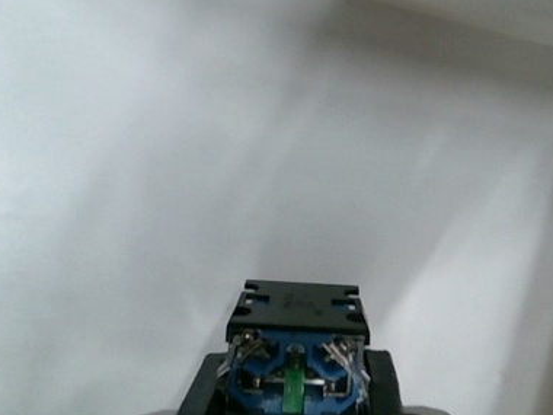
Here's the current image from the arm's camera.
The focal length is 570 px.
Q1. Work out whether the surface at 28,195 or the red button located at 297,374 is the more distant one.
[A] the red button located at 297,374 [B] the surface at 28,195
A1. [B] the surface at 28,195

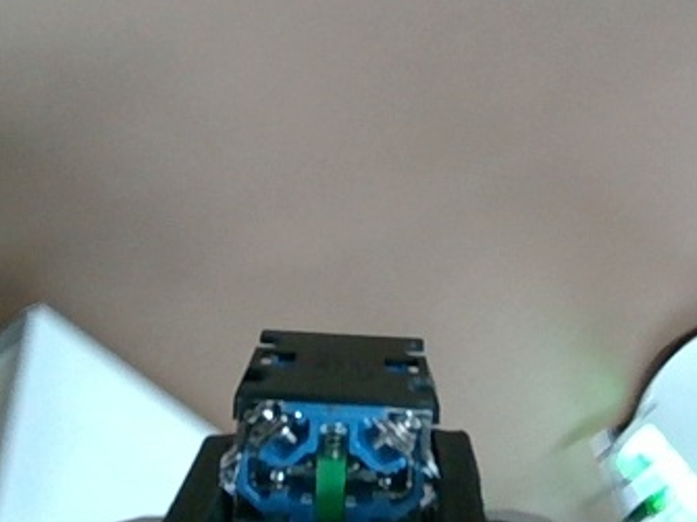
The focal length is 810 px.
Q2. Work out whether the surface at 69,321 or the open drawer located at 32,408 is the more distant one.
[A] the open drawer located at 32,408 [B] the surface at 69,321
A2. [B] the surface at 69,321

